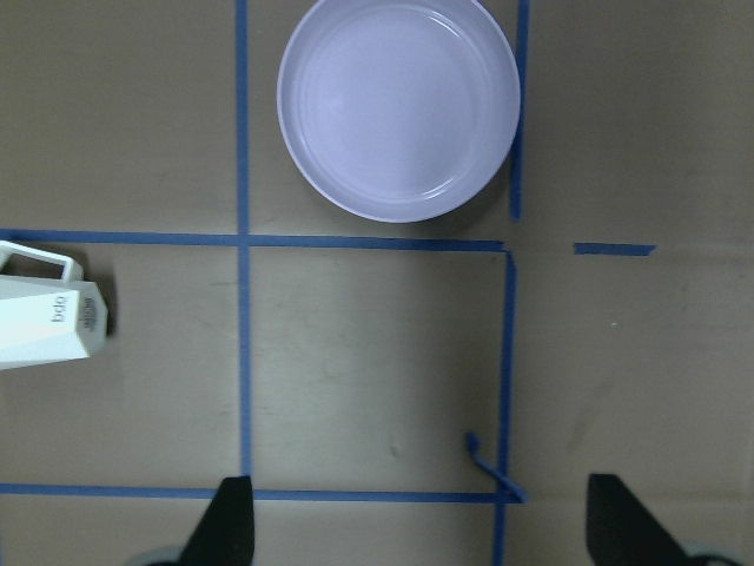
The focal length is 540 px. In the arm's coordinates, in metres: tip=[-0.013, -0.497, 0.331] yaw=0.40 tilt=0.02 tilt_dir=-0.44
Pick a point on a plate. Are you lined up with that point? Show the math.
Plate: at (398, 93)
Where the gripper would land: (389, 303)
Error right in the image ≈ 0.009 m
Error up in the image ≈ 0.183 m
Image right, in the arm's axes = (cos(yaw), sin(yaw)) = (cos(0.40), sin(0.40)) = (0.921, 0.389)
Image up, in the arm's axes = (-sin(yaw), cos(yaw)) = (-0.389, 0.921)
Move = error right × image right + error up × image up = 0.009 × (0.921, 0.389) + 0.183 × (-0.389, 0.921) = (-0.063, 0.172) m
New position = tip + move = (-0.013, -0.497) + (-0.063, 0.172) = (-0.076, -0.325) m
Distance to move = √((-0.063)² + 0.172²) = 0.183 m
Lined up (within 0.02 m)? 0.183 ≥ 0.02, so no
